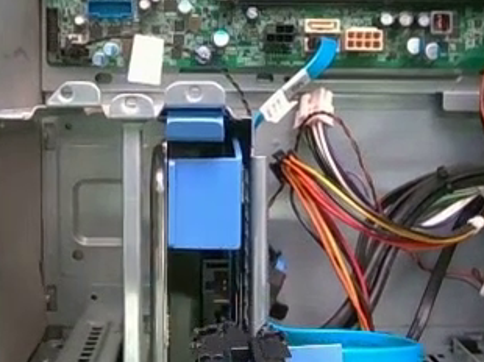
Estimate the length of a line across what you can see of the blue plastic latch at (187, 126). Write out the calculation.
Actual span ≈ 1.6 cm
Edges: (166, 126), (224, 126)
Span in the image = 224 − 166 = 58 px
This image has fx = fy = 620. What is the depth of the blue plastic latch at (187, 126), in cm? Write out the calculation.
Depth = focal length × actual span / span in the image = 620 × 1.6 / 58 = 17.1 cm
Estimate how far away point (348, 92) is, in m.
0.326
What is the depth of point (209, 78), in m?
0.323
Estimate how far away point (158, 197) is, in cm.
18.7
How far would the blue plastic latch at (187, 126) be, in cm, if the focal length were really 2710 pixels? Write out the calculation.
Depth = focal length × actual span / span in the image = 2710 × 1.6 / 58 = 74.8 cm
